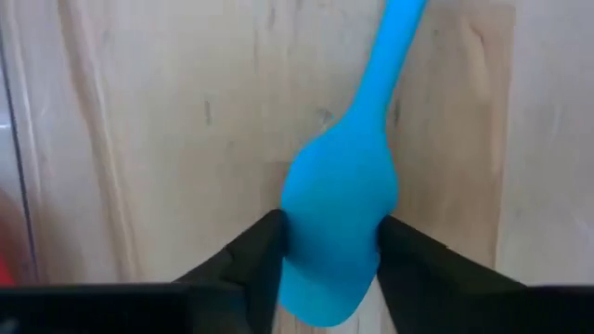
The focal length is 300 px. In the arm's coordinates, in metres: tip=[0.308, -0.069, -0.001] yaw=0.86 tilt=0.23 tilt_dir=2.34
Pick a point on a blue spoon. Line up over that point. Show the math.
Blue spoon: pixel (341, 184)
Spot straight below the gripper: (327, 222)
Offset right in the picture ≈ 0.003 m
Offset up in the picture ≈ 0.017 m
Picture right, in the arm's axes = (cos(yaw), sin(yaw)) = (cos(0.86), sin(0.86)) = (0.652, 0.758)
Picture up, in the arm's axes = (-sin(yaw), cos(yaw)) = (-0.758, 0.652)
Move = offset right × picture right + offset up × picture up = 0.003 × (0.652, 0.758) + 0.017 × (-0.758, 0.652) = (-0.011, 0.013) m
Goal = tip + move = (0.308, -0.069) + (-0.011, 0.013) = (0.297, -0.056) m
Length of the move = √((-0.011)² + 0.013²) = 0.017 m
Lined up already (within 0.02 m)? 0.017 < 0.02, so yes
